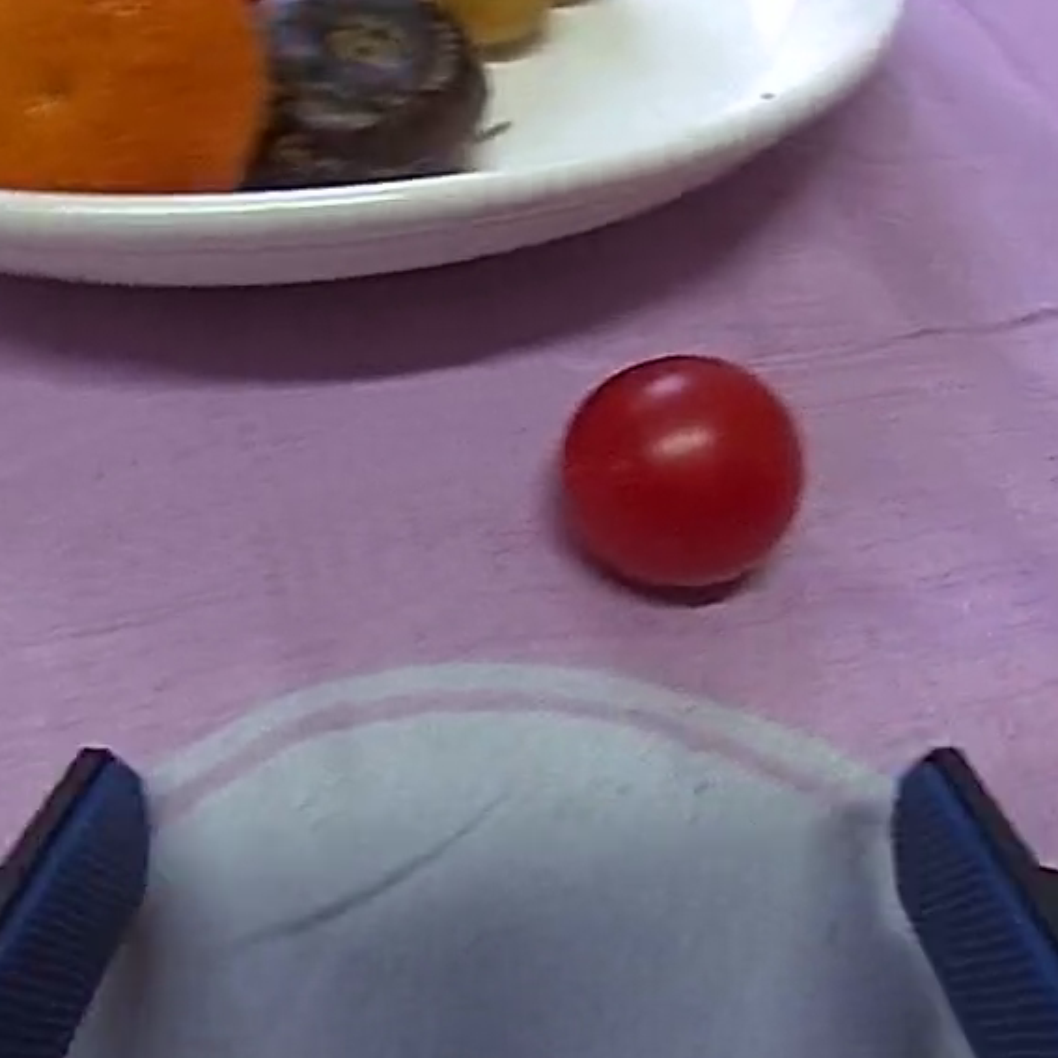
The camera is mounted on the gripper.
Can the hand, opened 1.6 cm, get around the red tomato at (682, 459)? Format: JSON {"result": false}
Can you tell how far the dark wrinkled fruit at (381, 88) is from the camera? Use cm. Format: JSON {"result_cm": 16.3}
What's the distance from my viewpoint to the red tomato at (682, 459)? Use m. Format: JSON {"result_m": 0.132}
